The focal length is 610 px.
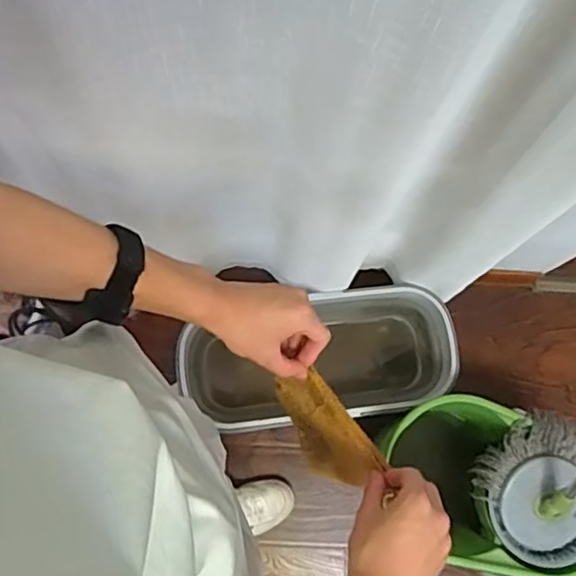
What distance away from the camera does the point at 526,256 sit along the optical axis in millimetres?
1249

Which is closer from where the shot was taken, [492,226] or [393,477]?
[393,477]

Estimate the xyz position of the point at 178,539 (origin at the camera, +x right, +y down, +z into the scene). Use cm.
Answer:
(-6.3, 14.6, 35.8)

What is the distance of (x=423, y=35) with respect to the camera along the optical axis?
0.427 meters

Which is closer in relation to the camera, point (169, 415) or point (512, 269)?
point (169, 415)

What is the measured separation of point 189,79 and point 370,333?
0.865 metres

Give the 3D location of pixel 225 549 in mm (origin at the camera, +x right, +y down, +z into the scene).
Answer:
(-44, 185, 437)

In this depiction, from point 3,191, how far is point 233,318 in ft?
0.661

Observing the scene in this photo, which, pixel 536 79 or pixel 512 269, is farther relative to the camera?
pixel 512 269

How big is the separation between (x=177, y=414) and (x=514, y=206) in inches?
20.23

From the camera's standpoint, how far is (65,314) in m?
0.540

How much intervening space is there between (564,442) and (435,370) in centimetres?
28.7

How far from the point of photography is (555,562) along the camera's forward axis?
1.046m

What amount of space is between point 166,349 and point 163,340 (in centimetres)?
1.9

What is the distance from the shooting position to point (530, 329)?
141.9 cm

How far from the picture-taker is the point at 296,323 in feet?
1.731

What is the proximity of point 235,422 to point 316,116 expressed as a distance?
0.675 metres

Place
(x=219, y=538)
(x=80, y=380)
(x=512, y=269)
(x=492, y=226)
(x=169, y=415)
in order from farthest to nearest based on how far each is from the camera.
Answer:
(x=512, y=269), (x=492, y=226), (x=169, y=415), (x=219, y=538), (x=80, y=380)

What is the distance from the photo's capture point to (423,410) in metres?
1.094

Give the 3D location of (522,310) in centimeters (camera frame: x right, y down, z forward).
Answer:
(54.7, 5.2, 143.1)

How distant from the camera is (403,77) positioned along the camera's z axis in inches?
19.15

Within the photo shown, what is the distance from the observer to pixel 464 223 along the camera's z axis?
89.4cm

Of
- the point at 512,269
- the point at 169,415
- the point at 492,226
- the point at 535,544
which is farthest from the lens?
the point at 512,269
